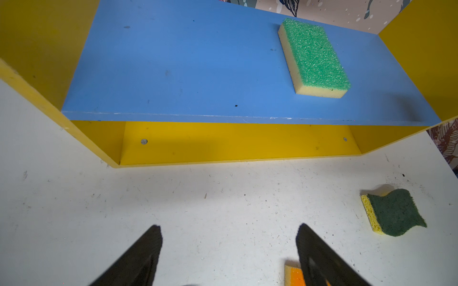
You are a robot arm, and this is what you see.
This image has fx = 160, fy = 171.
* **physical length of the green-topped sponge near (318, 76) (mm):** 115
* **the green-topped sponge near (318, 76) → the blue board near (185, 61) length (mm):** 158
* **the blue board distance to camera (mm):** 181
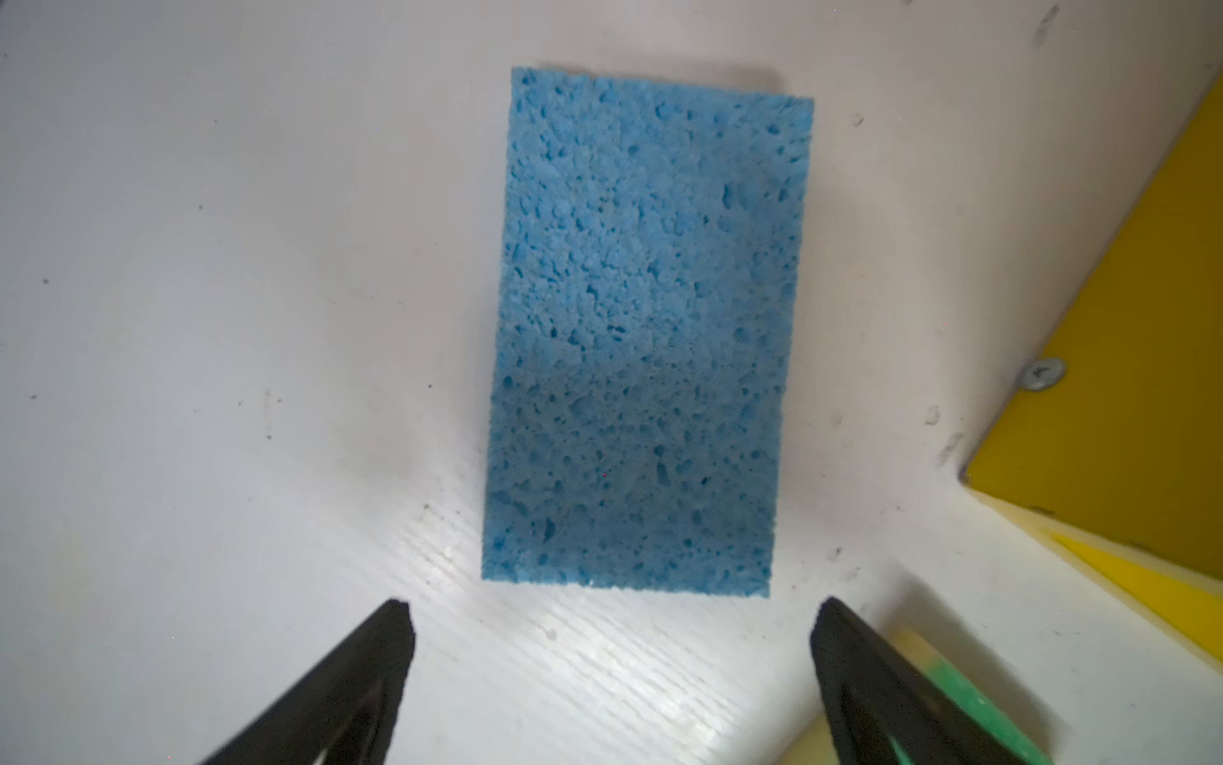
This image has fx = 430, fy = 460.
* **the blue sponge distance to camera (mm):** 104
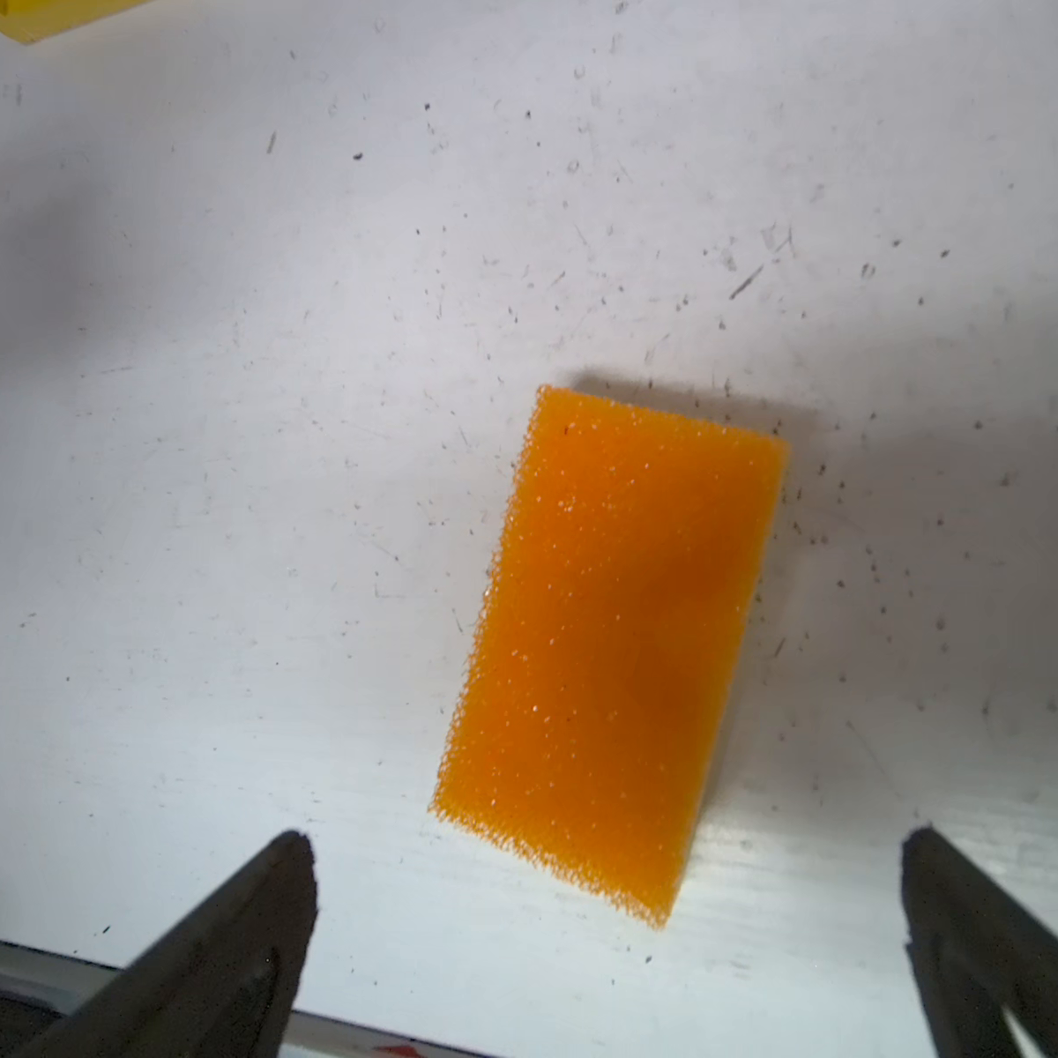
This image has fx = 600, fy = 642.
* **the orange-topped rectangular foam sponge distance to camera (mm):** 151
